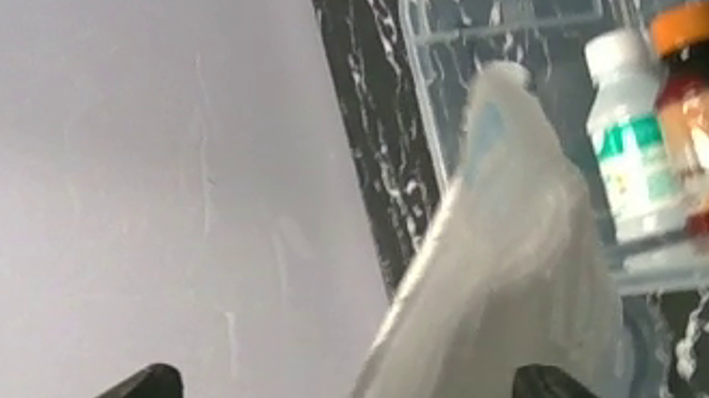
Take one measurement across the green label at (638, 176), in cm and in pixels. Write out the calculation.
Actual size ≈ 4.4 cm
Edge pixels: (623, 123), (649, 212)
Apparent size = √((649 − 623)² + (212 − 123)²) = 93 px
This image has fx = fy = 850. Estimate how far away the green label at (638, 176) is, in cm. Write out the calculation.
Distance = focal length × actual size / apparent size = 850 × 4.4 / 93 = 40.2 cm
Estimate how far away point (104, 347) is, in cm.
70.7
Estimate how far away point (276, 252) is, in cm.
77.8
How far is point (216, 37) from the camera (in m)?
0.777
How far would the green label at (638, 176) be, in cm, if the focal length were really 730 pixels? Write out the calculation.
Distance = focal length × actual size / apparent size = 730 × 4.4 / 93 = 34.5 cm
